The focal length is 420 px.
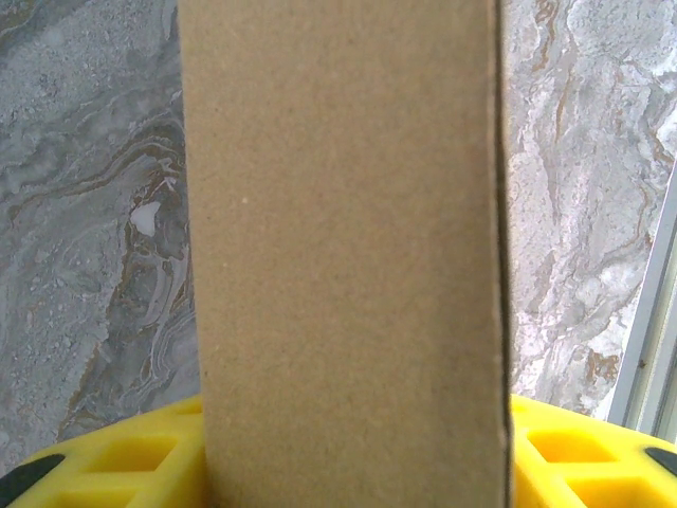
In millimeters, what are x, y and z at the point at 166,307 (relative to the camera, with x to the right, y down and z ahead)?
(-110, 33, 257)

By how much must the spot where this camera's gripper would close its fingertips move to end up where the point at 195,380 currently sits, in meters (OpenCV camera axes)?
(-0.093, 0.043, 0.163)

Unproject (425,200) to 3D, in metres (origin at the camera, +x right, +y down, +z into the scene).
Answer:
(0.011, -0.007, 0.056)

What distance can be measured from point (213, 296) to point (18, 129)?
28.6 centimetres

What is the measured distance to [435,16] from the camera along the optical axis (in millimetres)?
53

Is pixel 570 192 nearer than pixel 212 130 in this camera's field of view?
No

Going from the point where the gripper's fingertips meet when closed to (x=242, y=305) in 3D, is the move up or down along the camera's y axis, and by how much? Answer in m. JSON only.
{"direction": "up", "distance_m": 0.027}

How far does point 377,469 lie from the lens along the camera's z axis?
6.1 cm

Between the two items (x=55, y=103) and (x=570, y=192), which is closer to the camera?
(x=570, y=192)

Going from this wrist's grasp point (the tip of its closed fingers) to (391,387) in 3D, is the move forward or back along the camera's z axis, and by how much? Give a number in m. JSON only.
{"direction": "back", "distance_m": 0.033}

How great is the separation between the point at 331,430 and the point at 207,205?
39mm

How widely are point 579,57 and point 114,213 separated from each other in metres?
0.287

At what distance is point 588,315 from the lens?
231 millimetres

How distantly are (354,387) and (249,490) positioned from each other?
0.079 feet

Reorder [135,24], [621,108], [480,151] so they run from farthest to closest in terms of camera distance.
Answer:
[135,24] → [621,108] → [480,151]

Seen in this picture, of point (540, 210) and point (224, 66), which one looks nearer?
point (224, 66)

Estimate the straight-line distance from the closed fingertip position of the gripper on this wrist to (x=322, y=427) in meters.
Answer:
0.031

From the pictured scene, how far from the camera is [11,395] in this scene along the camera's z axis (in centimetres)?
27.1

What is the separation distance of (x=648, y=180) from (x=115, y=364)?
0.333m

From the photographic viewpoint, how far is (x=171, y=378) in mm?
258

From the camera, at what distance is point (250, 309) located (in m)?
0.063

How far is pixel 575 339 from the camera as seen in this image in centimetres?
23.3

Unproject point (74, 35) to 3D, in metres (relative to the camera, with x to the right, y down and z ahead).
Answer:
(-0.167, -0.136, 0.255)

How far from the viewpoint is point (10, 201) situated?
26.5cm

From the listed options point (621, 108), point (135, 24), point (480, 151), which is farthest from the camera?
point (135, 24)

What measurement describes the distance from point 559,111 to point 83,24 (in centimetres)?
28.9

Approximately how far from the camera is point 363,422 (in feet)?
0.202
